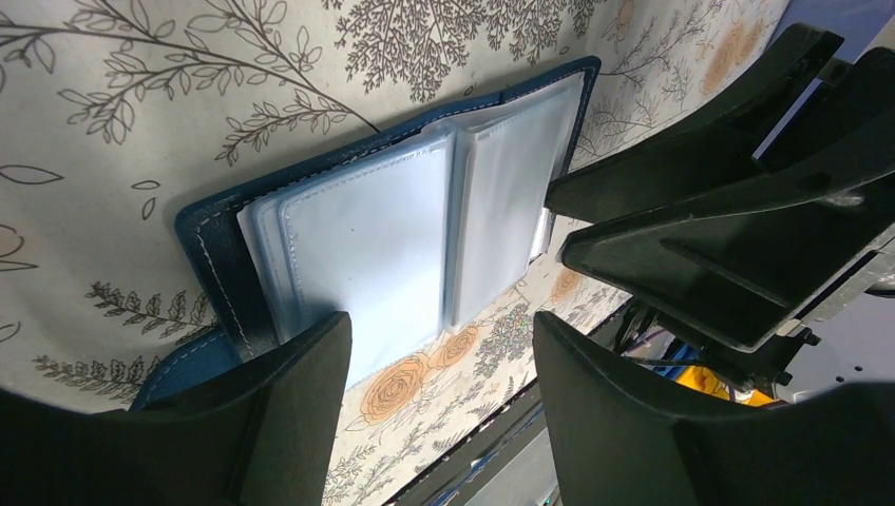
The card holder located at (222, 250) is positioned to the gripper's left.
